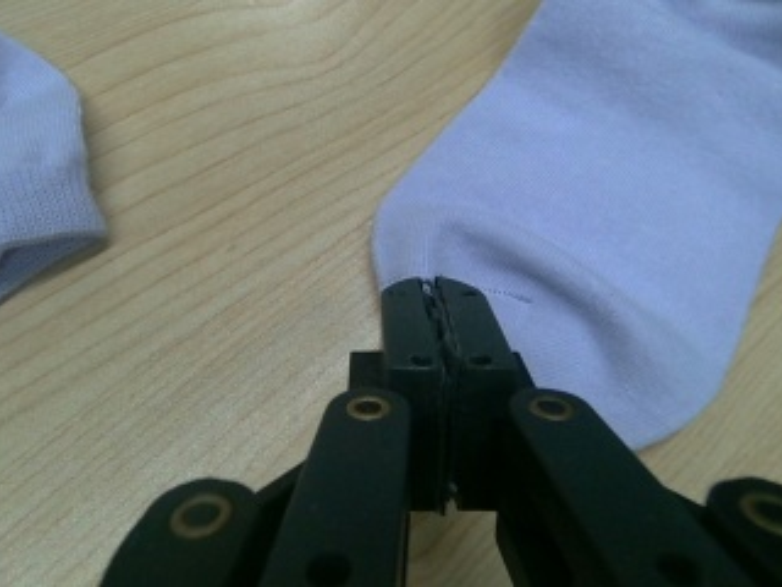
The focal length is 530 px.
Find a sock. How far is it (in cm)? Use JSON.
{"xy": [595, 199], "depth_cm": 11.8}
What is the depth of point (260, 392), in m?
0.11
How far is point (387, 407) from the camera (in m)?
0.07
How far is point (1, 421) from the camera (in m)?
0.10
